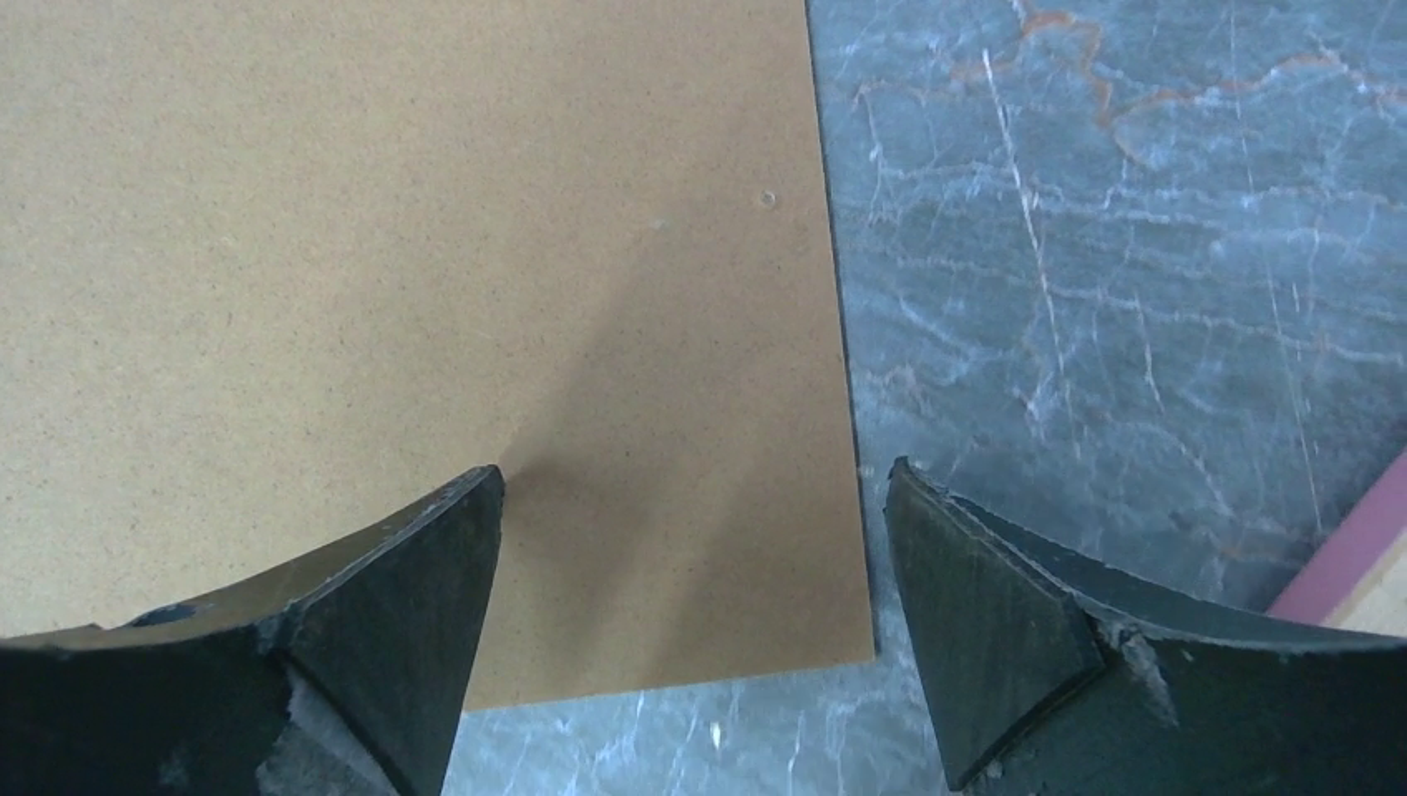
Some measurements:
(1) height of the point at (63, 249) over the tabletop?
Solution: 0.030 m
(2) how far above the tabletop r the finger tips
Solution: 0.029 m
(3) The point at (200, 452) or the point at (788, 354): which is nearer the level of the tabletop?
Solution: the point at (788, 354)
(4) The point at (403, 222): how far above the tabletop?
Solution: 0.015 m
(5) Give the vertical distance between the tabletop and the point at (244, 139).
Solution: 0.021 m
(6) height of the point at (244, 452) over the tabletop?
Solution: 0.020 m
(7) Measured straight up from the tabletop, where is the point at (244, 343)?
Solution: 0.021 m
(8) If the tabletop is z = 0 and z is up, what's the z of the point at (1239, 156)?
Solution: 0.000 m
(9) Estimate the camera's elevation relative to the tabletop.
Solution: 0.167 m
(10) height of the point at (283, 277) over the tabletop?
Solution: 0.019 m
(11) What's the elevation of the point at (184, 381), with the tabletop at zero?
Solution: 0.022 m
